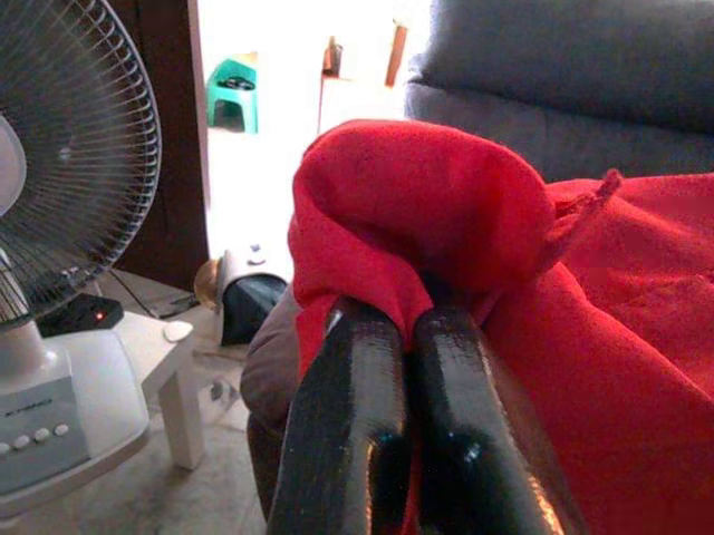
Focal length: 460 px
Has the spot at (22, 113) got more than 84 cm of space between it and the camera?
No
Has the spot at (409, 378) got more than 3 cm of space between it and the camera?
Yes
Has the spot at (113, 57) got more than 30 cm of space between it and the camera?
Yes
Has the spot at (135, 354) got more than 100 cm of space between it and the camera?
No
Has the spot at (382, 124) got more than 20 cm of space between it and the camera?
No
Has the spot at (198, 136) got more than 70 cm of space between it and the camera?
Yes
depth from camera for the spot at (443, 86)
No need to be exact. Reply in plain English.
The spot at (443, 86) sits about 83 cm away.
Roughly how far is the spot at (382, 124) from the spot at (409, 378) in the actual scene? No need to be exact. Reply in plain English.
It comes to 4 cm.
